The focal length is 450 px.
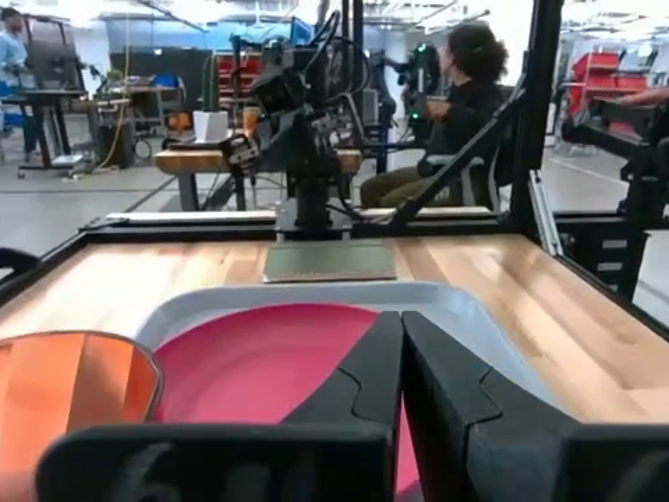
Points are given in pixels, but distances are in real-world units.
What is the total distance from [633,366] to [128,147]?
5.62 metres

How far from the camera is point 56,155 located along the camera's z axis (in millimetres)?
5267

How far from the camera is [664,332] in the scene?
0.45m

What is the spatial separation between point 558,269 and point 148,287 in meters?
0.56

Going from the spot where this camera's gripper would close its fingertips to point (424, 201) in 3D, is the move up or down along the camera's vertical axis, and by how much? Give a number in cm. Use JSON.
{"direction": "up", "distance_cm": 10.3}

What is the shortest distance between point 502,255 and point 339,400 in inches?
26.25

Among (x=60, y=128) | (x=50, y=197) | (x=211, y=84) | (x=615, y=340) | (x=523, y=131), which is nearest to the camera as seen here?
(x=615, y=340)

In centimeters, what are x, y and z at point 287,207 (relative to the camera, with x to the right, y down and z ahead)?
(-8.3, -7.9, 82.2)

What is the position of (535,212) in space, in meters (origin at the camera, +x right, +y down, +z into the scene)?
(0.336, -0.064, 0.732)

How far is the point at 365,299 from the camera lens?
0.54 metres

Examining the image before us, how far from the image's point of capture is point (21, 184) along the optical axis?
4.70 meters

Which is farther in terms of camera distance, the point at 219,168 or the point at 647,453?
the point at 219,168

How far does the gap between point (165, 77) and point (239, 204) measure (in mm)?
3276

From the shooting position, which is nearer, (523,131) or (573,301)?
(573,301)

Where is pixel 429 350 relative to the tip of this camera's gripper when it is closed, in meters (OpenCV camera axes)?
(0.000, -0.002, -0.027)

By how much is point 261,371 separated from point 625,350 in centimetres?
35.3

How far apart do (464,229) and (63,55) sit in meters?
5.54

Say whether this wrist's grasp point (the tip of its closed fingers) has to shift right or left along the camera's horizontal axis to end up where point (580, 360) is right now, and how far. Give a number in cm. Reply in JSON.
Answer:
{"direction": "right", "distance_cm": 21.8}

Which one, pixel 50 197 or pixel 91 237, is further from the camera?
pixel 50 197

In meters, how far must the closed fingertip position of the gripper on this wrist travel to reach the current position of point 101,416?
0.11

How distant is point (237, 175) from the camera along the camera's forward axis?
61.1 centimetres

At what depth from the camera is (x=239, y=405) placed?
363 millimetres

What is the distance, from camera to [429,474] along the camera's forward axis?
0.255ft

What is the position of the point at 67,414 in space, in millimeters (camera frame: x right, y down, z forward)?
(-88, 54, 153)

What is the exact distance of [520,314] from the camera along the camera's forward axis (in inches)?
19.82

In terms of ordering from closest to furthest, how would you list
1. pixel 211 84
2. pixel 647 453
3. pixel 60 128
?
1. pixel 647 453
2. pixel 211 84
3. pixel 60 128

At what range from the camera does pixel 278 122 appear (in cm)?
56.4
